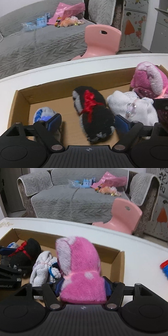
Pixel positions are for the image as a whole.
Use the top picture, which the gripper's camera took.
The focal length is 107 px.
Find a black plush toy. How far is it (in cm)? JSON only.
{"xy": [93, 116], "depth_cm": 12.5}
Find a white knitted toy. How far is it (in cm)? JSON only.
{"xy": [132, 107], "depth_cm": 14.0}
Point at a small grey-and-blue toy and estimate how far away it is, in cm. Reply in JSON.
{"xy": [42, 115], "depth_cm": 14.3}
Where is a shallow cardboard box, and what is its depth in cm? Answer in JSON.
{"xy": [19, 103], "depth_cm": 15.8}
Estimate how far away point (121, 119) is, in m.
0.117
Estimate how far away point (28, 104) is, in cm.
18.7
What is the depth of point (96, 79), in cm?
19.8
